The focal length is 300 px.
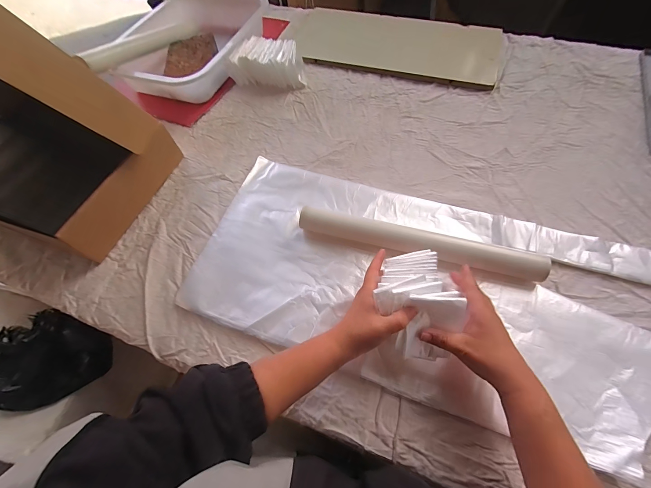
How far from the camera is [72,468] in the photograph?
18.5cm

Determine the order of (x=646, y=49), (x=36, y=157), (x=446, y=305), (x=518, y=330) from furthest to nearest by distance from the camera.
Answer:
(x=646, y=49), (x=36, y=157), (x=518, y=330), (x=446, y=305)

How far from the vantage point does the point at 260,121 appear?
0.641 m

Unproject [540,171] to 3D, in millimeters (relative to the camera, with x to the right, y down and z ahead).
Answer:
(386, -130, 533)

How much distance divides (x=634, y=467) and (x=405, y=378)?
0.239m

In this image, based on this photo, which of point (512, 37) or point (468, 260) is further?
point (512, 37)

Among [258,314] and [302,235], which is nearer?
[258,314]

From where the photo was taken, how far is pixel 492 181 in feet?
1.748

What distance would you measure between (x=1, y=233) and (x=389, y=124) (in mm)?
760

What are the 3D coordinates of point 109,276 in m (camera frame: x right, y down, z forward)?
(-0.356, 0.054, 0.490)

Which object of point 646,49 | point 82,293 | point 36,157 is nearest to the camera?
point 82,293

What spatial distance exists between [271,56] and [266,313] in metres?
0.552

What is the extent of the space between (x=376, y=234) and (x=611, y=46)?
77.1 centimetres

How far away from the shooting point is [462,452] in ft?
1.143

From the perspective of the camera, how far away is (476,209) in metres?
0.502

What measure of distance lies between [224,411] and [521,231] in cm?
47.1

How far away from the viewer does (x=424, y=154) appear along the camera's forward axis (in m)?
0.575

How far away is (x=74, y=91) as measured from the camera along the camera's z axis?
1.318 feet

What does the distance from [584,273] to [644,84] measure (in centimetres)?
50.5

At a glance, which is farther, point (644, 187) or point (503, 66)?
point (503, 66)

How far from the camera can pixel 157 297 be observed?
0.463 metres

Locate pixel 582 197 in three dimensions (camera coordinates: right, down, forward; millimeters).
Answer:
(434, -78, 502)

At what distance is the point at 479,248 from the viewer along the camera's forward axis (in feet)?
1.409
